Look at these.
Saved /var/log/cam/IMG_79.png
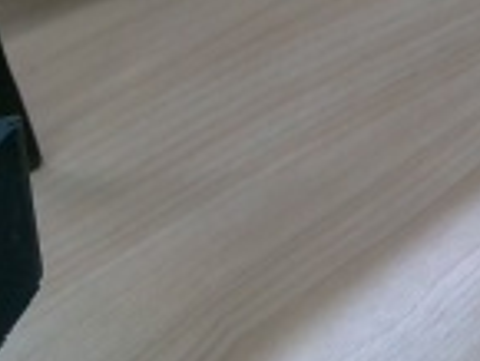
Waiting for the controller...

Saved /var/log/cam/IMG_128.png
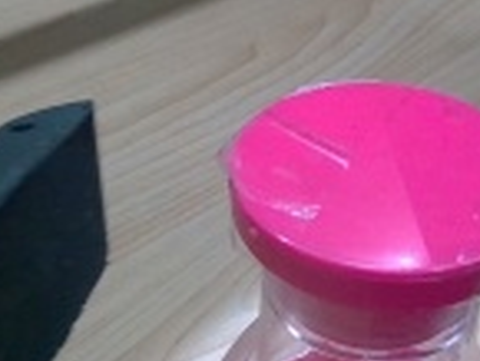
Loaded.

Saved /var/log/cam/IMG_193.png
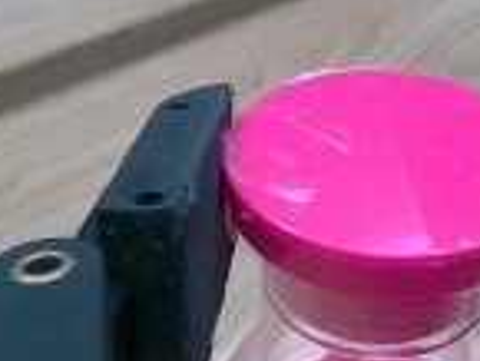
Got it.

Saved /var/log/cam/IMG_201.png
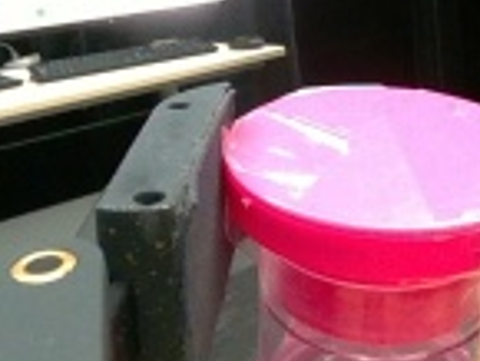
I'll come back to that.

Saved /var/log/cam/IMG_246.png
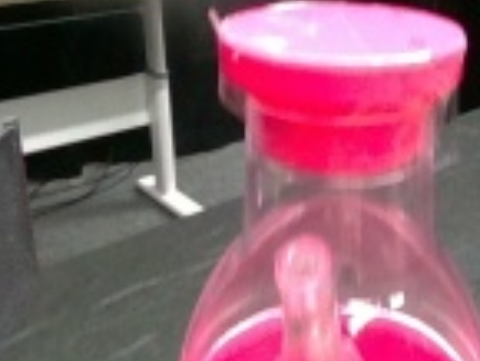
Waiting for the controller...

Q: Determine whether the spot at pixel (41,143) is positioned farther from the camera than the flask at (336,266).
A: yes
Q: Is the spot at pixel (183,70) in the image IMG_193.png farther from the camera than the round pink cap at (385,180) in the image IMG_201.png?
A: yes
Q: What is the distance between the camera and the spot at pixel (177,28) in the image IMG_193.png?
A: 41.7cm
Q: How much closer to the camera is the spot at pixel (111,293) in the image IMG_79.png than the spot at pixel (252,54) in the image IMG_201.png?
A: 148.1cm
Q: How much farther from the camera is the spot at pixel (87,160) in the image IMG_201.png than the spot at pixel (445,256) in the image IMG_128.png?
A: 194.1cm
